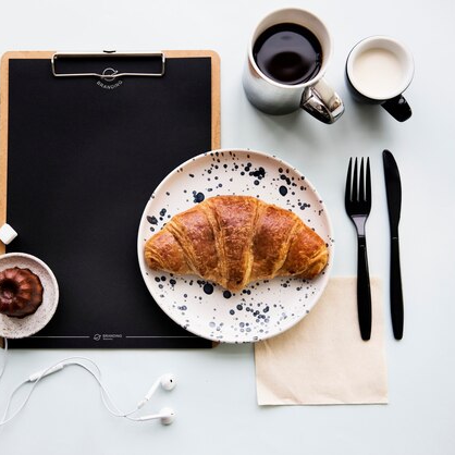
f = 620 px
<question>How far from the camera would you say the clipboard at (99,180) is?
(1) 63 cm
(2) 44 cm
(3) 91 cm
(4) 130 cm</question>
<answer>(1)</answer>
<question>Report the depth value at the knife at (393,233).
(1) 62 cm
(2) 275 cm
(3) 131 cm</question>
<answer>(1)</answer>
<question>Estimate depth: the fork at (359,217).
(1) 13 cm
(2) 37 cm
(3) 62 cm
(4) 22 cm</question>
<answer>(3)</answer>
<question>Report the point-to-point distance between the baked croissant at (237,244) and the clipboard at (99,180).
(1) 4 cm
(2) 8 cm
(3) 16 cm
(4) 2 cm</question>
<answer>(3)</answer>
